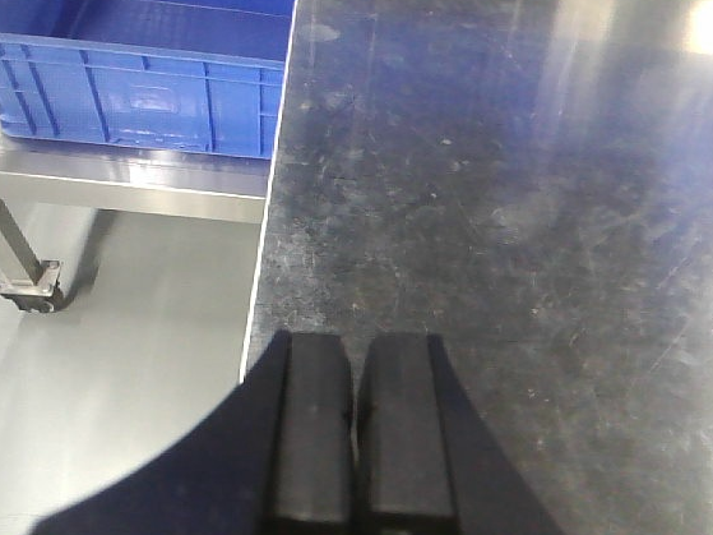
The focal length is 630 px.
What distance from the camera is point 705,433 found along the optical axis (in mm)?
263

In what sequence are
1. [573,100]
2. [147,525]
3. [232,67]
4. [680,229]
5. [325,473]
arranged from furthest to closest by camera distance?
[232,67]
[573,100]
[680,229]
[325,473]
[147,525]

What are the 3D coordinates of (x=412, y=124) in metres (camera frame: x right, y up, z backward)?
(0.030, 0.077, -0.337)

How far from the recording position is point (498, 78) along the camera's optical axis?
0.364m

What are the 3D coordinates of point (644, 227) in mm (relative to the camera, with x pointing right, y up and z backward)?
(140, 20, -315)

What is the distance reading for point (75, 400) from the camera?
3.613 feet

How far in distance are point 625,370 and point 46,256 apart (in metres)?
1.221

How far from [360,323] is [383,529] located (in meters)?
0.192

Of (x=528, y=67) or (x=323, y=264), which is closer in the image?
(x=323, y=264)

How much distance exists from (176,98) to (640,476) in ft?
2.243

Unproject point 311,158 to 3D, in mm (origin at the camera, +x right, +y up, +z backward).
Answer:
(-22, 55, -316)

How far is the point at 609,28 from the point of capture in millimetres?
404

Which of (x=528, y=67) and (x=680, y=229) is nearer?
(x=680, y=229)

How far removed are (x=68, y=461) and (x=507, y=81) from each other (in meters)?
0.971

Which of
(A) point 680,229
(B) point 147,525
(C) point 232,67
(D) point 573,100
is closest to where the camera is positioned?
(B) point 147,525

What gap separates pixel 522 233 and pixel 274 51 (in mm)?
793

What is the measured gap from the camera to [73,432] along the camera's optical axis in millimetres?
1069

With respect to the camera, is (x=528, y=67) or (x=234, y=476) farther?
(x=528, y=67)

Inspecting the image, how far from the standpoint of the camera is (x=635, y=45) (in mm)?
396

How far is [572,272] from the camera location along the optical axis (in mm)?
296

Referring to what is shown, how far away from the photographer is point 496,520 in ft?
0.244

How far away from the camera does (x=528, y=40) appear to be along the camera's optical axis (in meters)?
0.387

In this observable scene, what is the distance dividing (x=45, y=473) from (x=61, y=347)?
22.4cm
